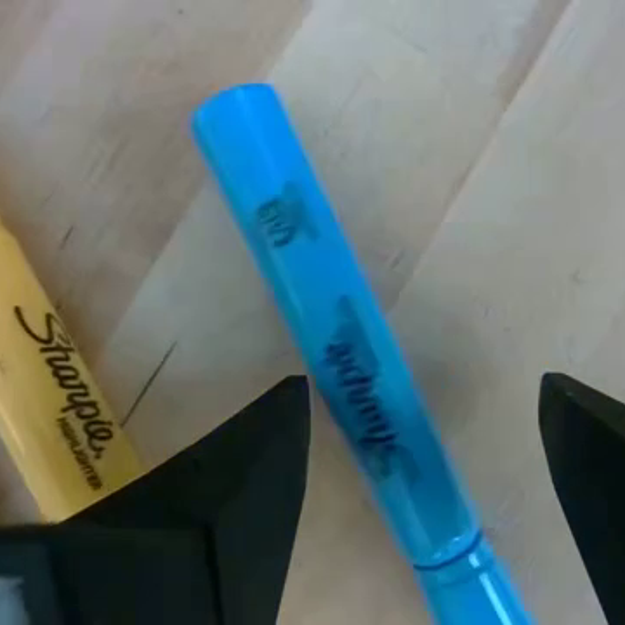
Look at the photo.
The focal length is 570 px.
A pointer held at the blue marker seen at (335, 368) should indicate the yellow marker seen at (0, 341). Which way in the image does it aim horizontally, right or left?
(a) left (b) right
(a) left
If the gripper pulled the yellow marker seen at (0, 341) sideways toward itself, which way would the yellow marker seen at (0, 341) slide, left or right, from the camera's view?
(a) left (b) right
(b) right
